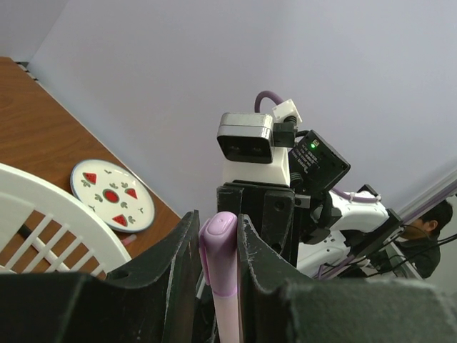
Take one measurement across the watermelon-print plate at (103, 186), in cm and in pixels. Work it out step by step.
Physical span: about 20.6 cm
Opposite edges: (78, 163), (149, 225)
Apparent span = sqrt((149 - 78)^2 + (225 - 163)^2) = 94 px
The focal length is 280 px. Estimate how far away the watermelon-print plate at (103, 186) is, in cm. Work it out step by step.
Distance from the camera = focal length * physical span / apparent span = 280 * 20.6 / 94 = 61.4 cm
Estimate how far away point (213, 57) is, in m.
0.72
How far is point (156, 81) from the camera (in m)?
0.76
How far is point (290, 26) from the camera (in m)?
0.67
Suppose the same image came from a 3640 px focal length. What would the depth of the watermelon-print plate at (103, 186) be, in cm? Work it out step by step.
Distance from the camera = focal length * physical span / apparent span = 3640 * 20.6 / 94 = 797.7 cm
